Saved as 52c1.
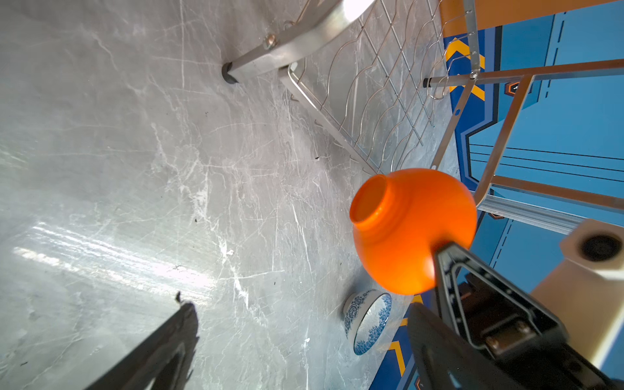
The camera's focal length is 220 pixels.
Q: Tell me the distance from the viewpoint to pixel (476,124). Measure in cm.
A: 58.2
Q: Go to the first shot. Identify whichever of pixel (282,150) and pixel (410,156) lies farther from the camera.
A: pixel (410,156)
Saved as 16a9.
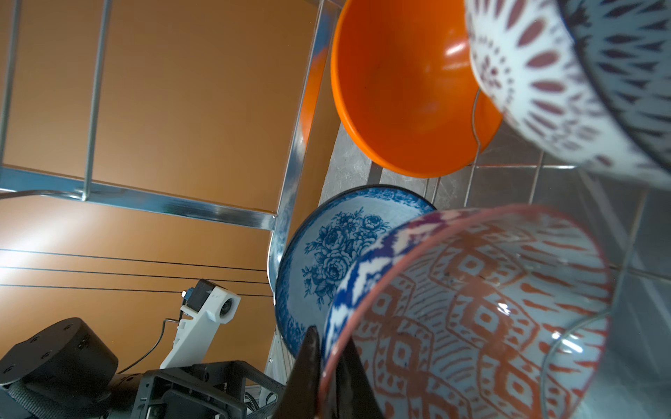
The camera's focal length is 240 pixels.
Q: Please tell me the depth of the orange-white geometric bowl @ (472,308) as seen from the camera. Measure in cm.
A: 11.9
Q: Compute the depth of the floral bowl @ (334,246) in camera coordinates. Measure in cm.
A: 18.0
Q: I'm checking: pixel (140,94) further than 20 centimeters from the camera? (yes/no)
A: yes
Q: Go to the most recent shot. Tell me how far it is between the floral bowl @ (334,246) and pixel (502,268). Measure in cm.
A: 10.4
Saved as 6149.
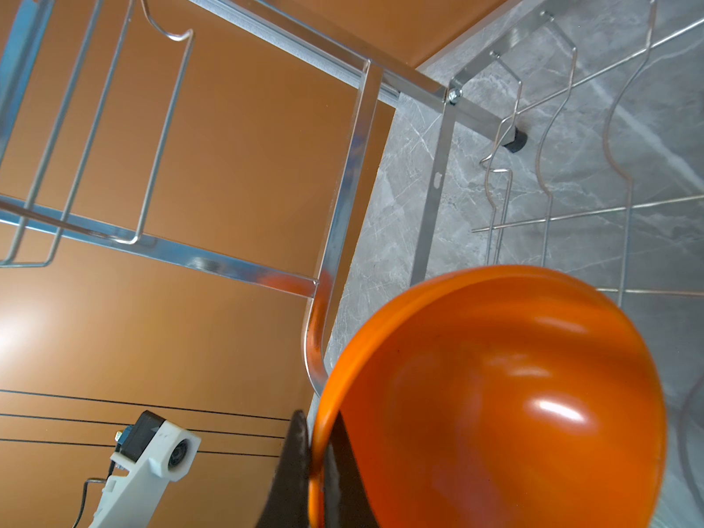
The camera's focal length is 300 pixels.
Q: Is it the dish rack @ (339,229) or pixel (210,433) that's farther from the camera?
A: pixel (210,433)
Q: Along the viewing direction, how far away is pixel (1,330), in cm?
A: 37.3
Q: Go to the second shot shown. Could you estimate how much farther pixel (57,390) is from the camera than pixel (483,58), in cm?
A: 13.5
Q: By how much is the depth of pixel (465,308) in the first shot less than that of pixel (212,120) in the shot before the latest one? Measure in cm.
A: 31.5
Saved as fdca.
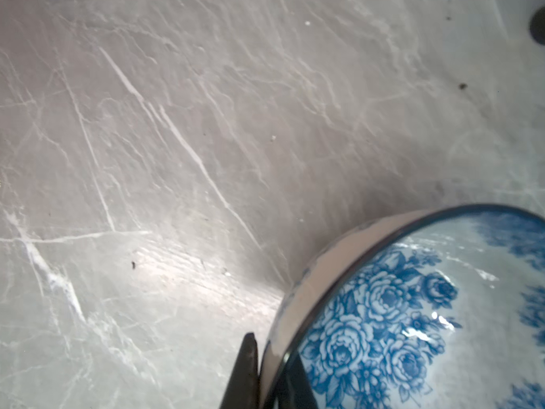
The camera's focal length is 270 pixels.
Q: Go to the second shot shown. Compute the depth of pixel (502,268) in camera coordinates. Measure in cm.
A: 10.9
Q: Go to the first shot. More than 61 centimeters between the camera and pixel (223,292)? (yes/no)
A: no
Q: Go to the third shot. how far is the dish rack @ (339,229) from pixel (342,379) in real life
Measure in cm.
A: 13.2
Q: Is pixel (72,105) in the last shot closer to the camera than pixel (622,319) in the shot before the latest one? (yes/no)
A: no
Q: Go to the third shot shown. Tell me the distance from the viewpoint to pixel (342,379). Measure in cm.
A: 7.6
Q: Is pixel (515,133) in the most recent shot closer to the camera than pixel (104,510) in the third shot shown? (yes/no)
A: yes
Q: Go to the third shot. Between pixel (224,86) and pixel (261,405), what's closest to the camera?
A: pixel (224,86)
